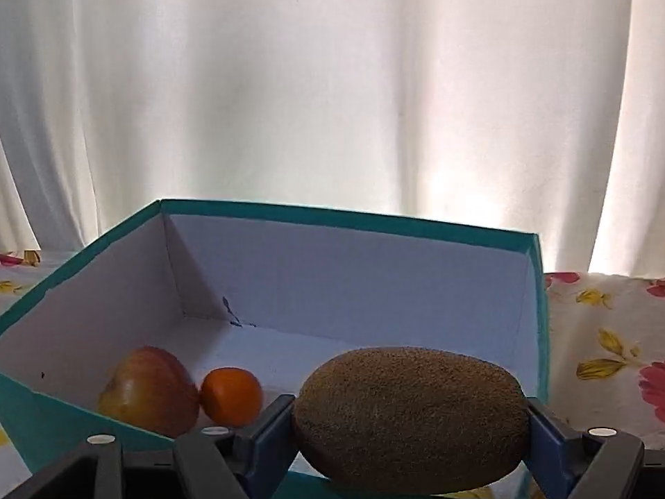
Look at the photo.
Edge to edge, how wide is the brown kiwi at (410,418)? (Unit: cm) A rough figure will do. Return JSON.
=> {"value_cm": 4}
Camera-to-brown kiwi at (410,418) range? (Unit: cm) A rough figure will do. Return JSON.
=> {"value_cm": 11}
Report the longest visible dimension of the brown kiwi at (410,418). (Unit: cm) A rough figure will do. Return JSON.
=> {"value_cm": 6}
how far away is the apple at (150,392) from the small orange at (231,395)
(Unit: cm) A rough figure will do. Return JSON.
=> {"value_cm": 5}
